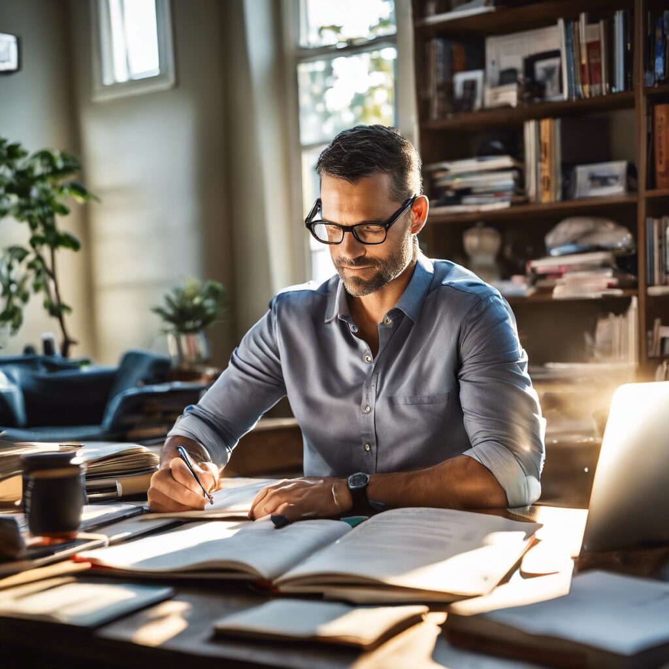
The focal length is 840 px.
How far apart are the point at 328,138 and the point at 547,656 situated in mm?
4488

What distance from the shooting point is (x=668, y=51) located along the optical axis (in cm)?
319

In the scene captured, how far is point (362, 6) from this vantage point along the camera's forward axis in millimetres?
4770

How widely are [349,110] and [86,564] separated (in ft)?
13.6

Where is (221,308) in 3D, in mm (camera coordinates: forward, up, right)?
(5023, 155, -681)

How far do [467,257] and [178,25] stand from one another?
2.62 meters

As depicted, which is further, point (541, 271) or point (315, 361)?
point (541, 271)

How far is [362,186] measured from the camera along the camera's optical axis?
5.41 feet

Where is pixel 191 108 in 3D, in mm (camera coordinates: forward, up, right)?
(5281, 1429, -901)

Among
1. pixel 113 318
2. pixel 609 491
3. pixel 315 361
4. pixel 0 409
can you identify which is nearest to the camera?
pixel 609 491

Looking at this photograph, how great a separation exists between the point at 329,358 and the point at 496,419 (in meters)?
0.45

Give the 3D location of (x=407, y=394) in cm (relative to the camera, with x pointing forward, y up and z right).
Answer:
(169, -12, 15)

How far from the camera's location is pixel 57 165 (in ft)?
16.4

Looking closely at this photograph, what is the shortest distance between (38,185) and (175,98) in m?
1.05

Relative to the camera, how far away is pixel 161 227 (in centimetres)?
551

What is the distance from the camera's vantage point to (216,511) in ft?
4.34

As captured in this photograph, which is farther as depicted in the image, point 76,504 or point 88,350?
point 88,350

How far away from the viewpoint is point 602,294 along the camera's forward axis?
3.36 m

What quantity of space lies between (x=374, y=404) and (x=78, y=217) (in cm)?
468

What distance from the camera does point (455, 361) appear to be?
1.67 metres

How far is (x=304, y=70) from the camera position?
5027 mm

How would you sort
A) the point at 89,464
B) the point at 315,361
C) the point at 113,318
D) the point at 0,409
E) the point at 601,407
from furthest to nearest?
the point at 113,318, the point at 0,409, the point at 601,407, the point at 315,361, the point at 89,464
